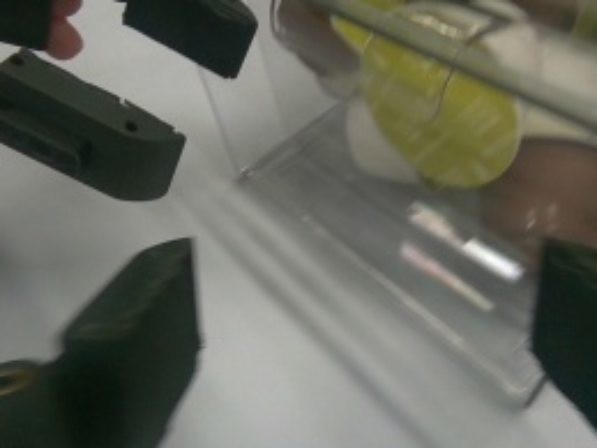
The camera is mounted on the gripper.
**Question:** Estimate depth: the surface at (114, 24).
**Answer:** About 358 mm

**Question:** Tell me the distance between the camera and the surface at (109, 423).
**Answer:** About 65 mm

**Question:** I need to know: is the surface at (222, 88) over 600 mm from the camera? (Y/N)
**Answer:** N

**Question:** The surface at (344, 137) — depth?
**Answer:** About 204 mm

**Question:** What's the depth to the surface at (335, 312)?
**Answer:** About 186 mm

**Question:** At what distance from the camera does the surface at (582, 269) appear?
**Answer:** About 80 mm

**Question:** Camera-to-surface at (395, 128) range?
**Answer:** About 160 mm

